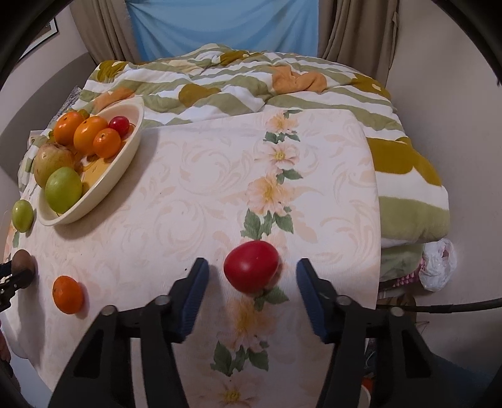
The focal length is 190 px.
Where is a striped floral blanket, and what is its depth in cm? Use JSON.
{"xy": [215, 81], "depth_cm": 63.5}
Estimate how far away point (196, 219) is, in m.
0.148
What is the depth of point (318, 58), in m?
0.743
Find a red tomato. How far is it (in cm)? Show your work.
Pixel: (251, 264)
Edges: (232, 285), (272, 245)
Span in pixels = sqrt((272 - 232)**2 + (285 - 245)**2) = 57 px
Actual span ~ 3.4 cm
Distance from the camera = focal length * actual span / span in pixels = 190 * 3.4 / 57 = 11.3 cm
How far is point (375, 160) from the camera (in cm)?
30.2
